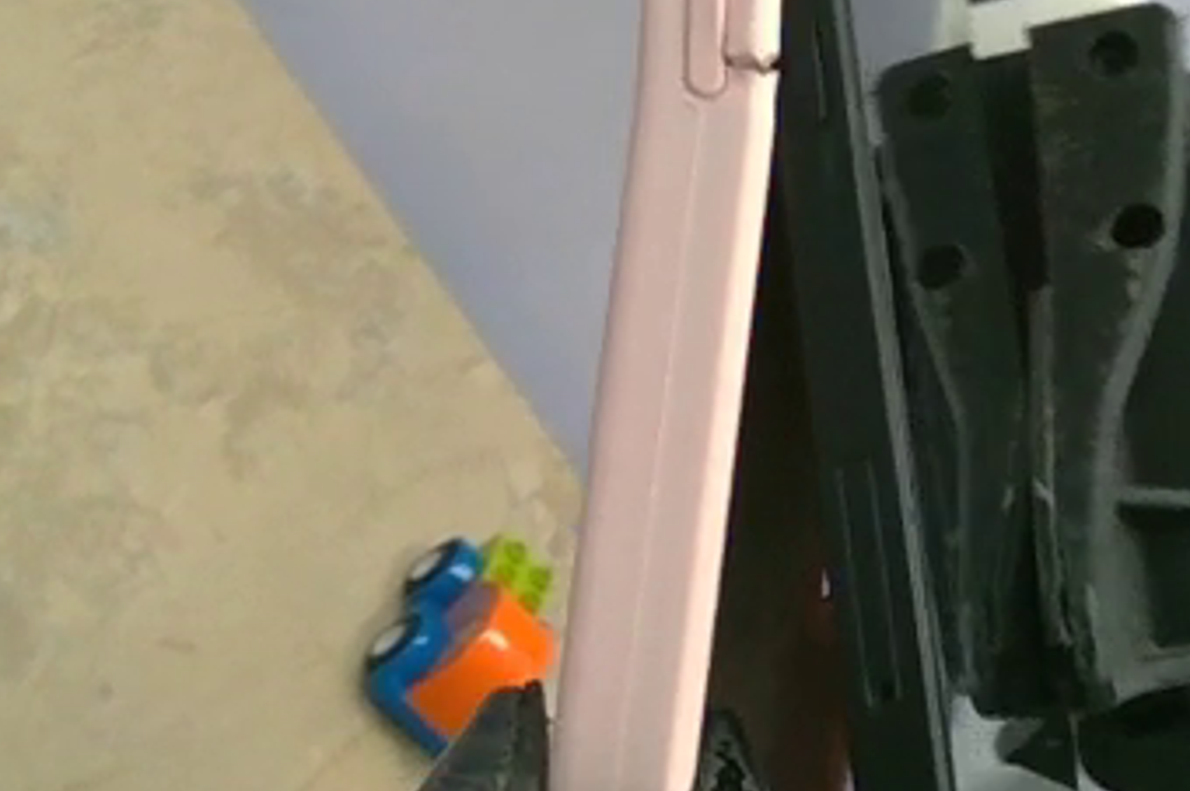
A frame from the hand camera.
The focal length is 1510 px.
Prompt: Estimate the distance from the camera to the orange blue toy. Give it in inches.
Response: 22.7 inches

